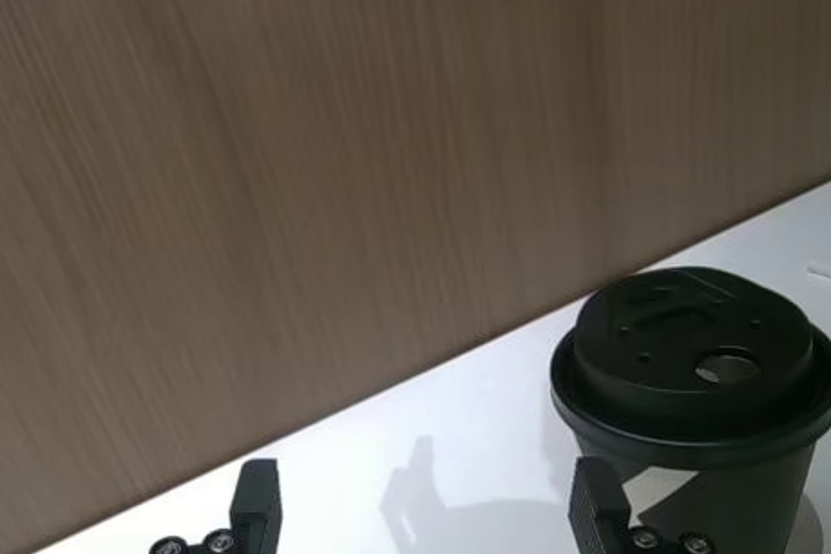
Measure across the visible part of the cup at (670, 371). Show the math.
Real size ≈ 8.9 cm
Edges: (591, 299), (801, 491)
Apparent size = √((801 − 591)² + (491 − 299)²) = 285 px
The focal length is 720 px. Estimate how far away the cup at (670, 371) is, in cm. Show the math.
Distance = focal length × real size ÷ apparent size = 720 × 8.9 ÷ 285 = 22.5 cm
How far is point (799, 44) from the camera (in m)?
0.480
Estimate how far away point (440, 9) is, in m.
0.358
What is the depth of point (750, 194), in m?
0.517
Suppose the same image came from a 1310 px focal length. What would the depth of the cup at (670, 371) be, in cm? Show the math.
Distance = focal length × real size ÷ apparent size = 1310 × 8.9 ÷ 285 = 40.9 cm
